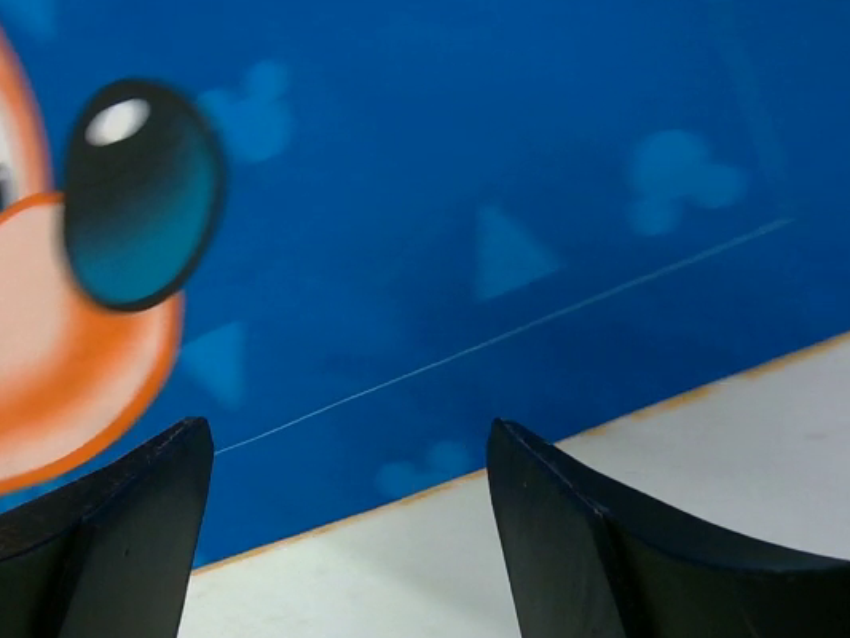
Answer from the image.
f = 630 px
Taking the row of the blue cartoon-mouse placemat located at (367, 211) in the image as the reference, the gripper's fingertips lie below it.
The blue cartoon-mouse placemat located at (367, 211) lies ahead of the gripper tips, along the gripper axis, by 10 cm.
